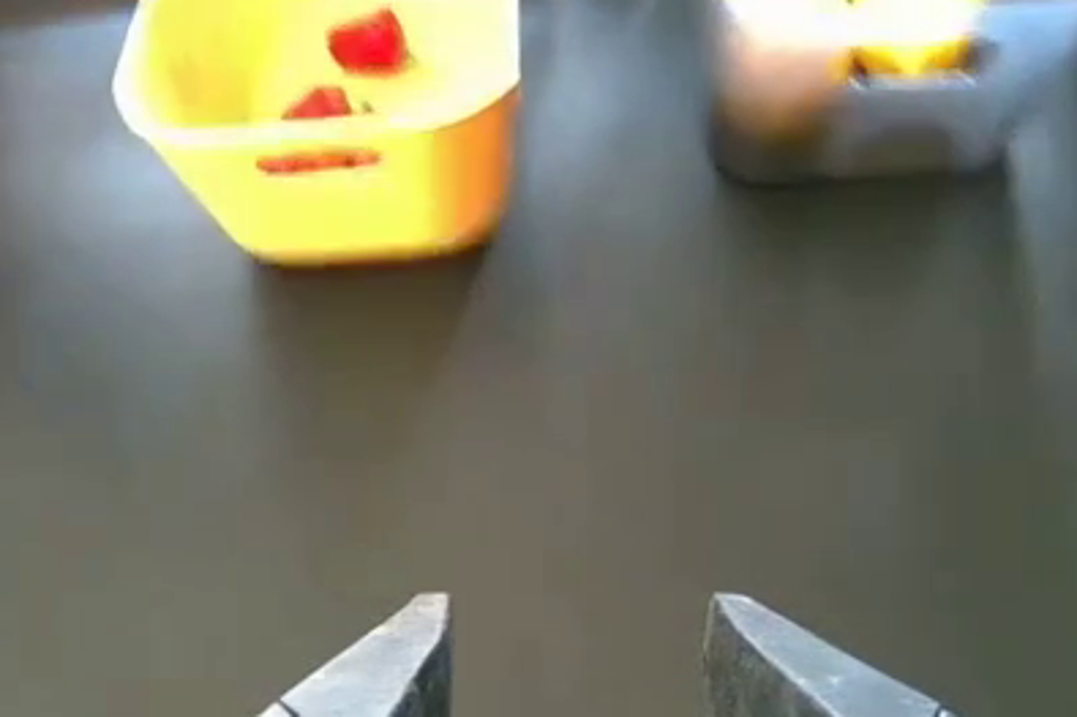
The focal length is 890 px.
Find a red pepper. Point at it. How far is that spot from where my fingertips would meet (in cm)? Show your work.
Where the fingertips would meet: pixel (589, 634), depth ≈ 11.0 cm
Red pepper: pixel (369, 39), depth ≈ 40.0 cm
Ahead = object depth - fingertip depth = 40.0 - 11.0 = 29.0 cm
Right of the fingertips ≈ -7.3 cm
Down from the fingertips ≈ -22.0 cm
Straight-line distance = √(ahead² + right² + down²) = √(29.0² + (-7.3)² + (-22.0)²) = 37.1 cm
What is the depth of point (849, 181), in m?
0.358
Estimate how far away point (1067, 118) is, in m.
0.362
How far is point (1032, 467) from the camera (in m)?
0.294
